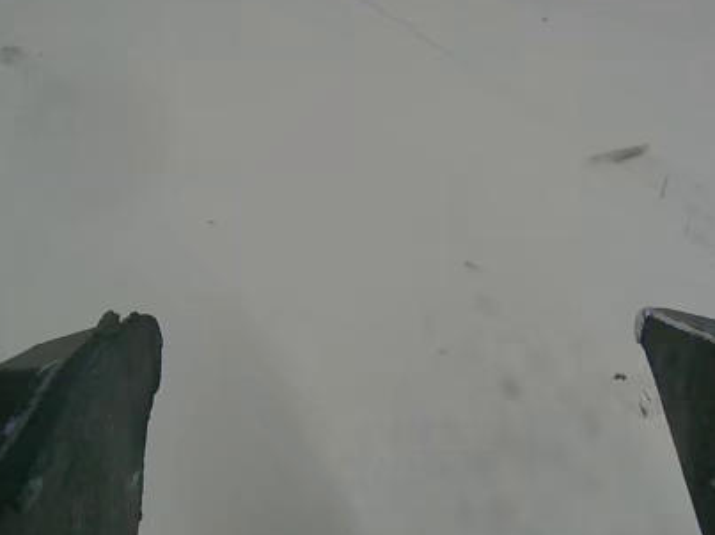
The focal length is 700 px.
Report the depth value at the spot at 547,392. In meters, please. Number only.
0.190

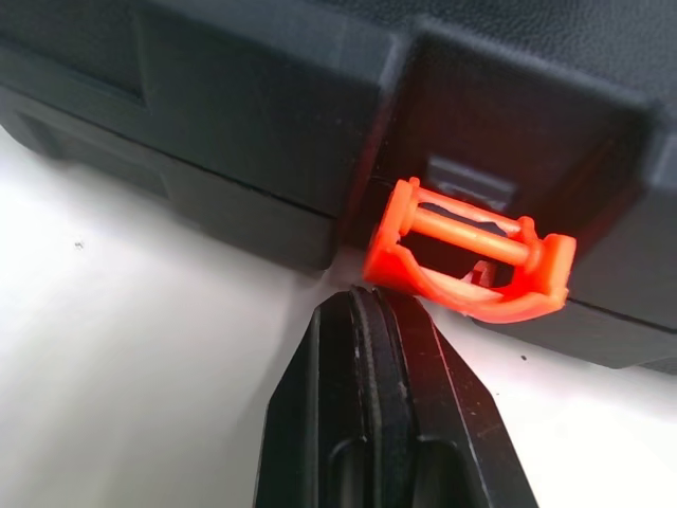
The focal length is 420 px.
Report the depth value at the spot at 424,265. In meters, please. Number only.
0.077

